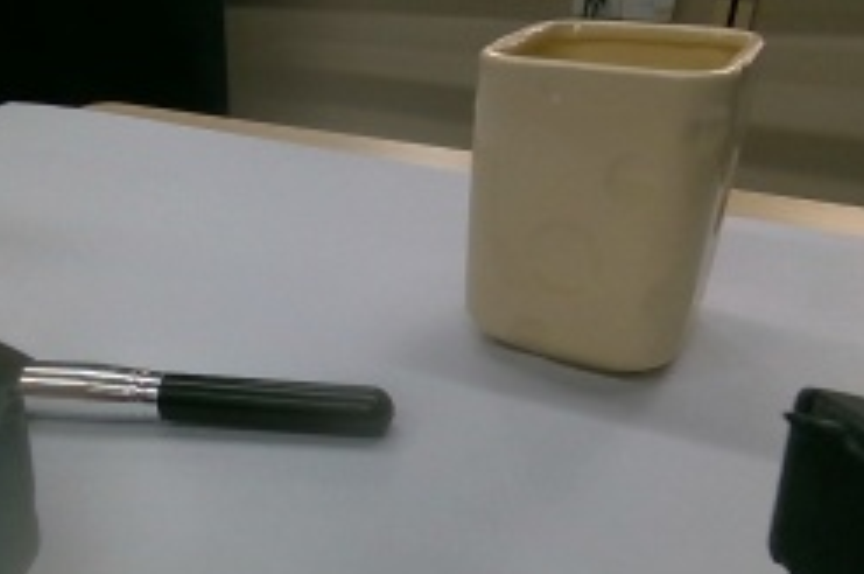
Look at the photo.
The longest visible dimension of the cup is 0.13 metres.
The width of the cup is 0.08 metres.
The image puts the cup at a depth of 0.23 metres.
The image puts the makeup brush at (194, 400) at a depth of 0.26 metres.
